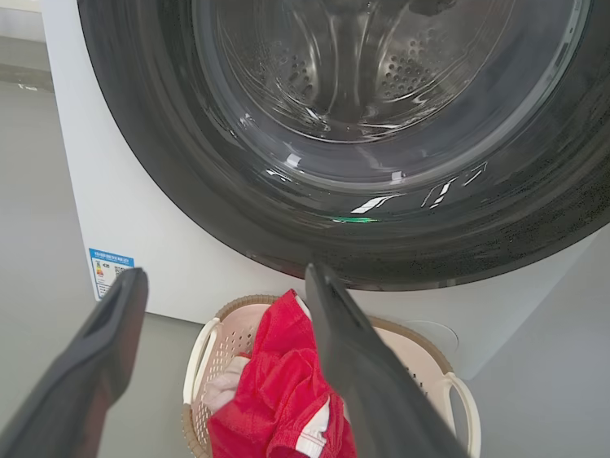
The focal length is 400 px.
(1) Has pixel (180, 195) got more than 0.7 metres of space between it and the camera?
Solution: no
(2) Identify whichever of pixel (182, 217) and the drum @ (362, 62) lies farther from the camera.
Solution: pixel (182, 217)
